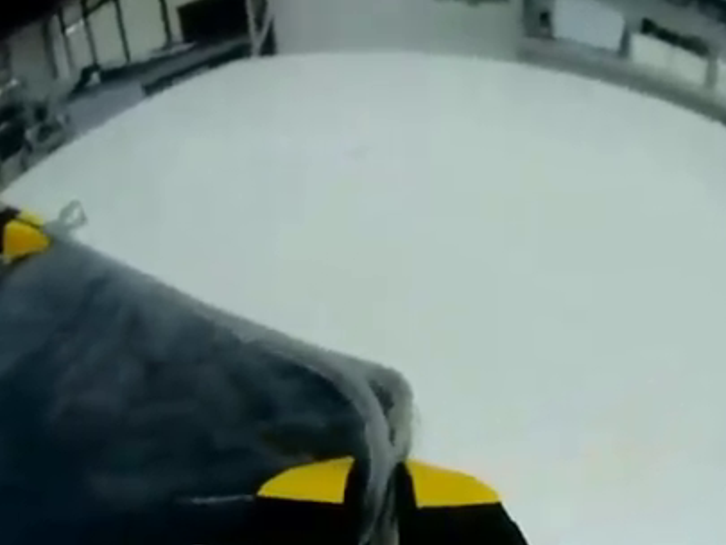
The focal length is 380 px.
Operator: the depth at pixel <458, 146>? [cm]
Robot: Roughly 31 centimetres from the viewpoint.
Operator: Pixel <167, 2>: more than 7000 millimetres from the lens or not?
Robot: Nope
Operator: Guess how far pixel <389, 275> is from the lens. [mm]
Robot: Its depth is about 191 millimetres.
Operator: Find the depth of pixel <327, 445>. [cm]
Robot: Roughly 11 centimetres from the viewpoint.
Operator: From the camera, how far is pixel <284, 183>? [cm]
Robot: Roughly 28 centimetres.
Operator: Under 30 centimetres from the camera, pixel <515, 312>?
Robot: Yep
